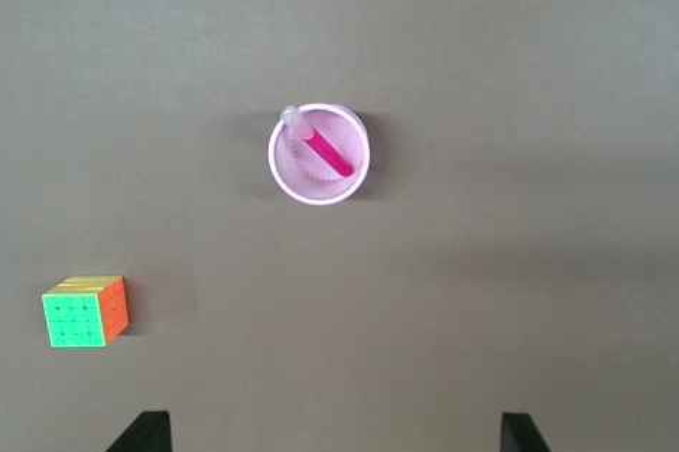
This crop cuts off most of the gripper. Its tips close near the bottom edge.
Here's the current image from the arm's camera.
How much should the claw move across and up or down to aim at the pink marker at (291, 117)? Answer in inches. Digits only. Use signs: + is right and down.

-2.3, -5.3

So how far away from us is the pink cup at (304, 175) in this picture? Answer in inches. Digits only.

22.6

What's the approach-axis offset to the pink marker at (291, 117) from the fingertips? Answer in inches. Digits only.

13.0

Is the robot's tool lined up with the pink cup at (304, 175), allowing 2 in of error? Write 1 for yes and 0 for no.

0

